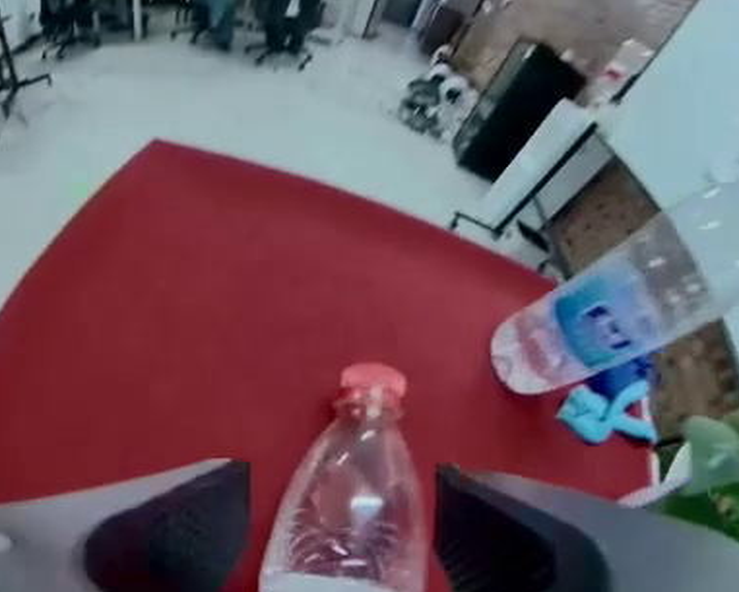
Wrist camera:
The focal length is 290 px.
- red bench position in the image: column 200, row 272
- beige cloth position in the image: No beige cloth in view.
